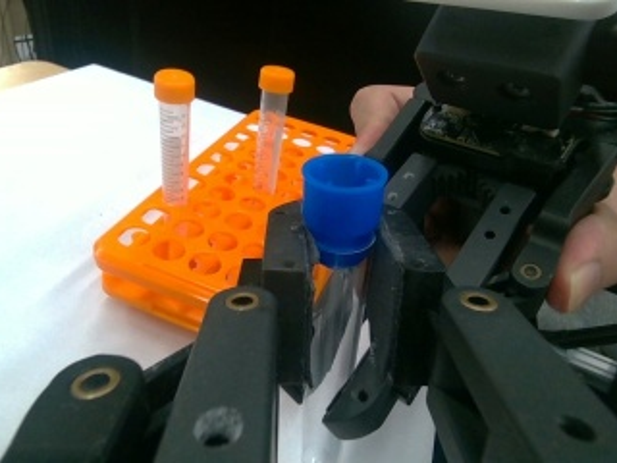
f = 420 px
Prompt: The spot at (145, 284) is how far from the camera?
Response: I'd estimate 220 mm.

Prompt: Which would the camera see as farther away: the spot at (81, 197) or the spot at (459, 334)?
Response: Probably the spot at (81, 197).

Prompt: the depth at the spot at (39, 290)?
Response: Maybe 249 mm.

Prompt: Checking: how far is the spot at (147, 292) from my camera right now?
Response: Maybe 234 mm.

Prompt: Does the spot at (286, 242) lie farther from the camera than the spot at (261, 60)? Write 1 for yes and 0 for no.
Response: 0

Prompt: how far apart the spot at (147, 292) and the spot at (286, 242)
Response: roughly 173 mm

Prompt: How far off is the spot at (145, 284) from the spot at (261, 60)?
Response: ~1011 mm

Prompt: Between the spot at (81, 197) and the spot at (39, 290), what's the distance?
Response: 102 mm or so.

